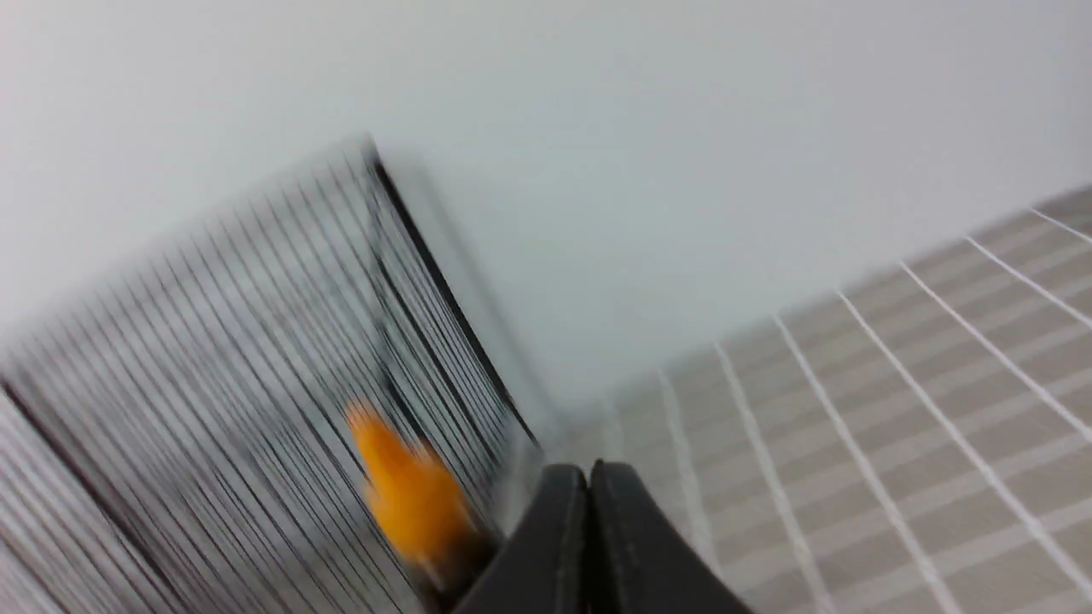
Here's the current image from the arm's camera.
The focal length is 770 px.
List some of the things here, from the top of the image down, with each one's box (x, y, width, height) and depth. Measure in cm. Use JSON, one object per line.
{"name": "black wire basket", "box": [0, 143, 533, 471], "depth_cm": 64.1}
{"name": "orange object", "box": [347, 404, 127, 163], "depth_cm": 29.0}

